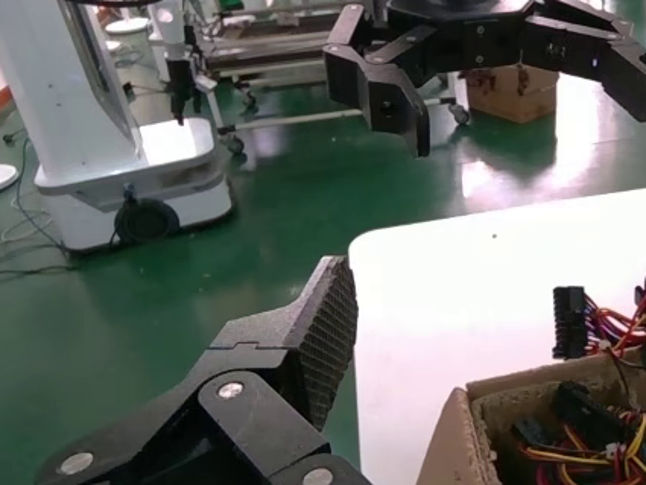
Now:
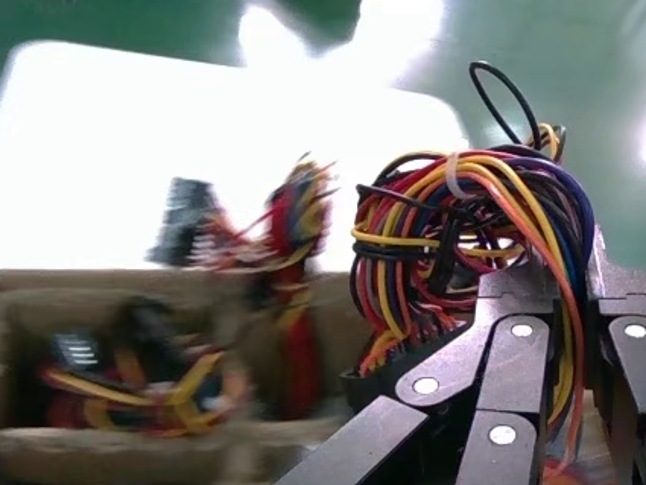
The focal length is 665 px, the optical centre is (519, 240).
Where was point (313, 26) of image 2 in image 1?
[519, 162]
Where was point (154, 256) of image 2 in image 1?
[557, 353]
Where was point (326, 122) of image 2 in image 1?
[587, 232]
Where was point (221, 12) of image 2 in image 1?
[445, 175]
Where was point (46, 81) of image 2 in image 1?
[375, 261]
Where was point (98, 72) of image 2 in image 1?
[406, 243]
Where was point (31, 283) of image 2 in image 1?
[491, 389]
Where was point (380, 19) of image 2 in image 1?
[572, 135]
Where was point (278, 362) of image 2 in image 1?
out of view
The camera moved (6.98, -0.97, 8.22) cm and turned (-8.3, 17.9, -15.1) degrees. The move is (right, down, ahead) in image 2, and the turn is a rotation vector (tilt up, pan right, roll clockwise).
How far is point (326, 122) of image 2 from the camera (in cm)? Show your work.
Match in image 1: (587, 232)
Lens distortion: small
Without the rotation = (587, 232) rotated by (8.3, -17.9, 15.1) degrees = (391, 125)
Shift in x = 391 - 326 = 65 px
Pixels from centre = 391 - 519 = -128 px
Depth = (focal length · move right - pixels from centre · move ahead) / shift = (665 · 6.98 - (-128) · 8.22) / 65 = (4641.7 - (-1052.16)) / 65 = 5693.86 / 65 = 87.6 cm
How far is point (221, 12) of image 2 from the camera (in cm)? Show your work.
Match in image 1: (445, 175)
Lens distortion: small
Without the rotation = (445, 175) rotated by (8.3, -17.9, 15.1) degrees = (253, 17)
Shift in x = 253 - 221 = 32 px
Pixels from centre = 253 - 519 = -266 px
Depth = (focal length · move right - pixels from centre · move ahead) / shift = (665 · 6.98 - (-266) · 8.22) / 32 = (4641.7 - (-2186.52)) / 32 = 6828.22 / 32 = 213.4 cm
